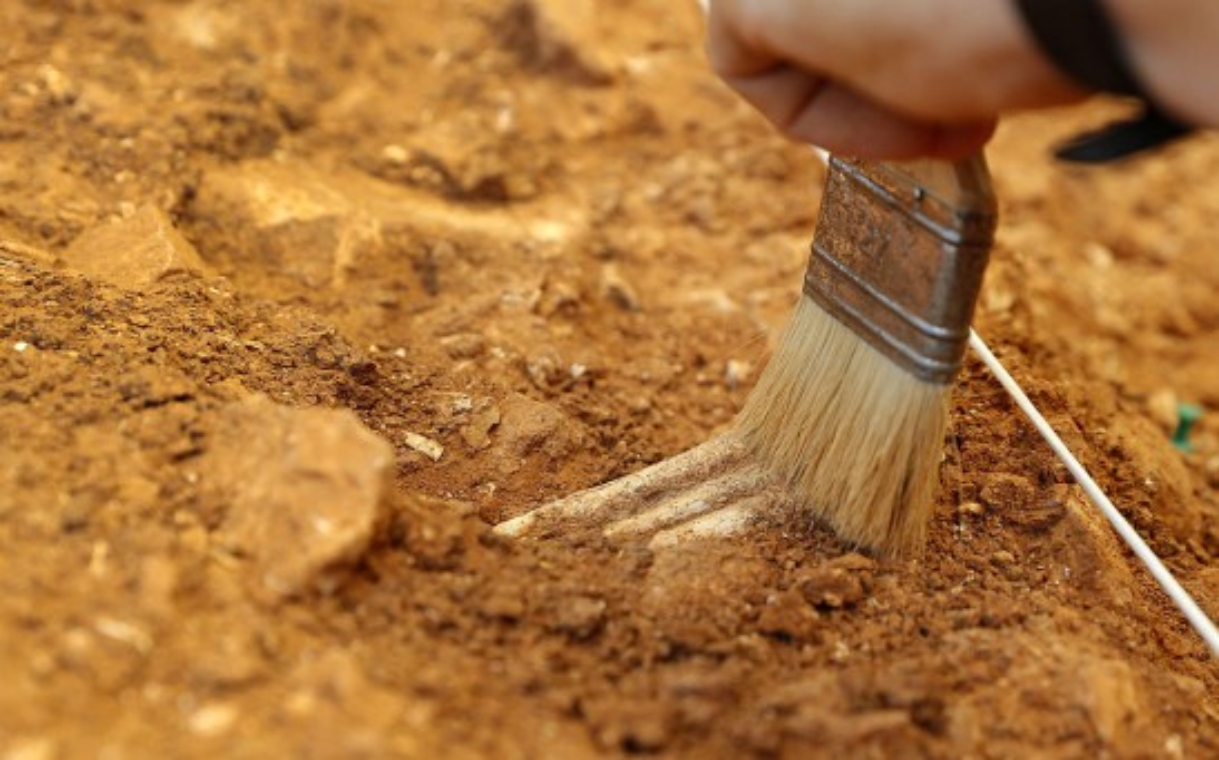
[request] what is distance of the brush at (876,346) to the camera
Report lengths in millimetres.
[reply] I'd estimate 475 millimetres.
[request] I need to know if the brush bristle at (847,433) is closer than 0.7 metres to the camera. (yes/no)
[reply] yes
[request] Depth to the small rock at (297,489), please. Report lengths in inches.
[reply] It's 16.7 inches away.
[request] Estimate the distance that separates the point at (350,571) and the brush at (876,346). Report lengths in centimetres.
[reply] approx 14.5 centimetres
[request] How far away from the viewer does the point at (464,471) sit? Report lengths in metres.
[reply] Depth: 0.516 metres.
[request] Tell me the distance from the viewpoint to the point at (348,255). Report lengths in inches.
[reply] I'd say 23.5 inches.
